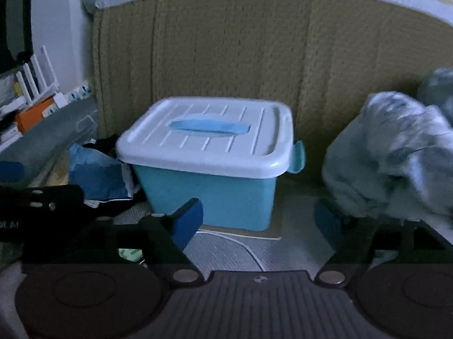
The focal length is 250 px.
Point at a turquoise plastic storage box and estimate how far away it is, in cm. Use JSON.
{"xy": [223, 152], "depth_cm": 31.5}
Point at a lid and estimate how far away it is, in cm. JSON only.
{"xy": [238, 137], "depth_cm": 35.1}
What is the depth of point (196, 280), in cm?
5.4
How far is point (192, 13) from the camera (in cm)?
45.2
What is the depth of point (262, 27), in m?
0.453
